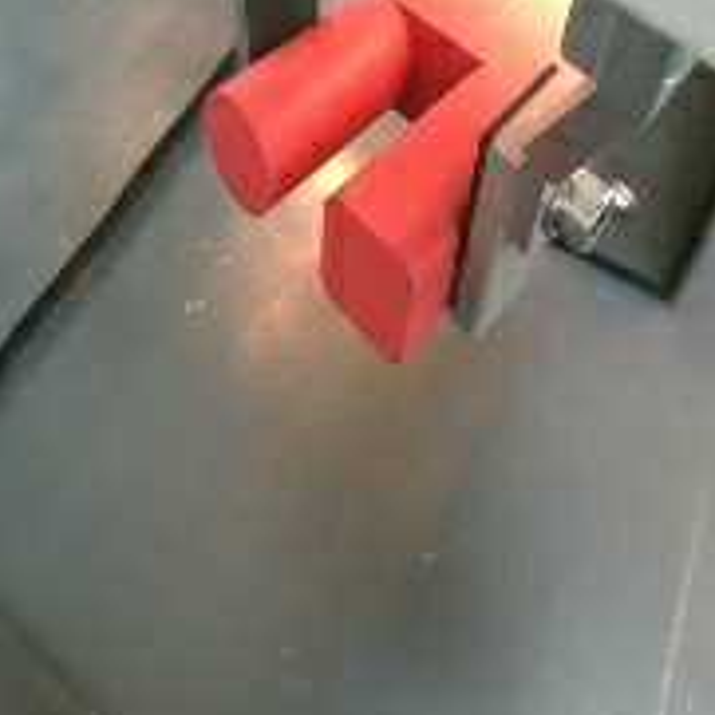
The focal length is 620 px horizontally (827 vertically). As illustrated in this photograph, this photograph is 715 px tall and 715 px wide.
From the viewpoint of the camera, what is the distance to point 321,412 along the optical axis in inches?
9.29

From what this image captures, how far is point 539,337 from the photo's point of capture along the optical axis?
0.249 metres

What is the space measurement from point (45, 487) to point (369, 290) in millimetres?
157

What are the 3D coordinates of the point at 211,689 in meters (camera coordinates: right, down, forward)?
(-0.046, 0.078, 0.197)

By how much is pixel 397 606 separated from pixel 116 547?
0.321ft

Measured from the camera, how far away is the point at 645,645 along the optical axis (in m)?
0.202

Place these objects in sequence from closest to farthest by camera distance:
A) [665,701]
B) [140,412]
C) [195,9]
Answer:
[665,701]
[140,412]
[195,9]

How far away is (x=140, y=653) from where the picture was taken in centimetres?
20.1

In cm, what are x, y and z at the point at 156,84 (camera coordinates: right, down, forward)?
(-9.5, -9.7, 28.2)

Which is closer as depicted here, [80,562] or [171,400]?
[80,562]

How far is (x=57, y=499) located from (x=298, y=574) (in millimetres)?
91

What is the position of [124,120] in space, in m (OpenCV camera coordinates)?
(-0.106, -0.081, 0.272)

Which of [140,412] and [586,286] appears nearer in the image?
[140,412]

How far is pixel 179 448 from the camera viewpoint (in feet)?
0.755

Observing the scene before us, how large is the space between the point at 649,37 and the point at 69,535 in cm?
20.9

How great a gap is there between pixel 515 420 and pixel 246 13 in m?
0.146

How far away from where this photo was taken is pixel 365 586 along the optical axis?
0.688 ft

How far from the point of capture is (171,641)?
7.98 inches

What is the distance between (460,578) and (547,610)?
28 mm

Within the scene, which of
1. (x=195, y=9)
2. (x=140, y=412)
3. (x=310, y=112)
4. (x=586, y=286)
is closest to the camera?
(x=310, y=112)

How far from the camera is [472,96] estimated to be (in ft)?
0.471

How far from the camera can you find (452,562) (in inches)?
8.38

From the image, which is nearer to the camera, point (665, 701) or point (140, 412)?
point (665, 701)
